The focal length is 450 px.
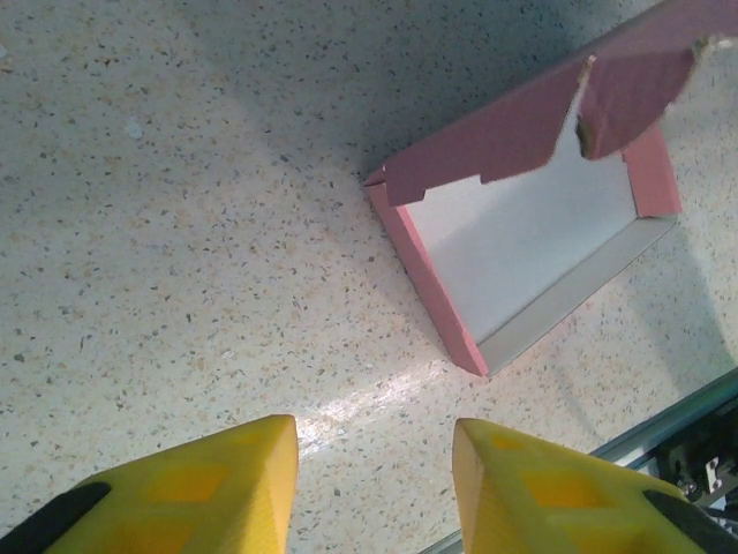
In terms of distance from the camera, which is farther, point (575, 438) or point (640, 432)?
point (640, 432)

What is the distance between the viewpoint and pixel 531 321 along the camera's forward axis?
0.309 m

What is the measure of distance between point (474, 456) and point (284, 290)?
0.183 m

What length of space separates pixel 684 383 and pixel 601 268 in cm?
14.2

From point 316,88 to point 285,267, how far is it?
0.329 feet

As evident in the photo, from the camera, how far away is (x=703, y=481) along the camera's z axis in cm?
37.8

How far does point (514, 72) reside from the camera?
29.7cm

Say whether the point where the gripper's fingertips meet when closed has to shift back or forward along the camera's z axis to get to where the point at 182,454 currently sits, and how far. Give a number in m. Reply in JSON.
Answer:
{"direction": "back", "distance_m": 0.021}

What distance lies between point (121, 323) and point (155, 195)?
6.4 centimetres

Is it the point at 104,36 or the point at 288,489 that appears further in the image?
the point at 104,36

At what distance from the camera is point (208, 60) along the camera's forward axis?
22.6 cm

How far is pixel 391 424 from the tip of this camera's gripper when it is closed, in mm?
189

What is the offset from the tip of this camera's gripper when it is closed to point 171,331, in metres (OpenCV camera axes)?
(-0.100, -0.006, 0.131)

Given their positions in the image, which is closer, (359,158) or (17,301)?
(17,301)

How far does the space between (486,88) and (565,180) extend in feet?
0.290

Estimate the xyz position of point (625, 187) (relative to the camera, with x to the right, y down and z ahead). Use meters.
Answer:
(0.196, -0.068, 0.340)

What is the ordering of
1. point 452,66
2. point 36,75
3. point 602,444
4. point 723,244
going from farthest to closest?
1. point 723,244
2. point 602,444
3. point 452,66
4. point 36,75

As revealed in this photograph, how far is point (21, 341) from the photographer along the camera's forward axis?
201mm

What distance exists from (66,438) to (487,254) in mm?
253

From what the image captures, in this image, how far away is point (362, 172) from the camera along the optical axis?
260 millimetres

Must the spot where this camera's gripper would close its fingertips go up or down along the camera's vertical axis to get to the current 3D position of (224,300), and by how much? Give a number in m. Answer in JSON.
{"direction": "up", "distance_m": 0.022}

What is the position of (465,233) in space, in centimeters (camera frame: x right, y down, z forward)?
(6.2, -2.7, 28.8)

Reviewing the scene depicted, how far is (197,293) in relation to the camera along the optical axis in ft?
0.750

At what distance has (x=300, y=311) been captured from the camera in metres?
0.249

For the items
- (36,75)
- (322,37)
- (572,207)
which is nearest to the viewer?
(36,75)

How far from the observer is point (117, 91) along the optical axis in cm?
21.1

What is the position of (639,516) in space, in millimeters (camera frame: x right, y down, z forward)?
(35, 31, 57)
